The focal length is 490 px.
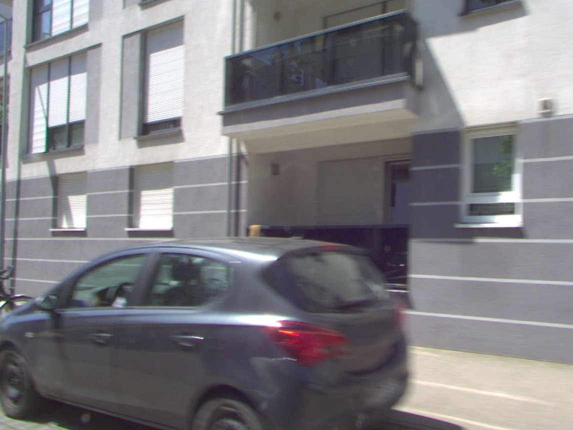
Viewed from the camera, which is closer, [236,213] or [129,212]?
[236,213]

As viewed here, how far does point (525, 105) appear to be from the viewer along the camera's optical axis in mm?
6172

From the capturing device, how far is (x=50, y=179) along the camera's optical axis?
1297cm

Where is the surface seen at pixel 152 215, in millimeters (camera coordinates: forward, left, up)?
(10761, 2798, -17)

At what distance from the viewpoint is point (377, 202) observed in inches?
358

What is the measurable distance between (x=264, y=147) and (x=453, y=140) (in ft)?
11.3

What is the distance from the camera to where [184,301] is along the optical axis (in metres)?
3.71

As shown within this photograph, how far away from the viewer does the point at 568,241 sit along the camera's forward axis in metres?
5.74

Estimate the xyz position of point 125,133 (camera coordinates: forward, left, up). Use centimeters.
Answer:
(1126, 351, 171)

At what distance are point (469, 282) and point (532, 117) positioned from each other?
224 centimetres

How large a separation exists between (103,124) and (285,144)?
529 cm

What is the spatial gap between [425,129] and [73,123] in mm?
9375

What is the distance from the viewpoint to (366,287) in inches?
149

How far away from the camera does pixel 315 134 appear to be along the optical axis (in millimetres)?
8152

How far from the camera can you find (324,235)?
26.0 ft

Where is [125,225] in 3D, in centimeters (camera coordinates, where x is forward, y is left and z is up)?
(1105, 346, -24)

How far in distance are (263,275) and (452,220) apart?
172 inches

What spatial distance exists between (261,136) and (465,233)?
12.9ft

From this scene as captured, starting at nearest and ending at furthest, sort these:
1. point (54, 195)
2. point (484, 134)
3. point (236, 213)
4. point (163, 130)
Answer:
1. point (484, 134)
2. point (236, 213)
3. point (163, 130)
4. point (54, 195)

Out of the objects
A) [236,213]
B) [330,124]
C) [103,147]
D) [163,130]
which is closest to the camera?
[330,124]

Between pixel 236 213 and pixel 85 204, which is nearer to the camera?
pixel 236 213

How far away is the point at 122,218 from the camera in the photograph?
11.1 metres

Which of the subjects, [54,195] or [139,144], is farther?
[54,195]
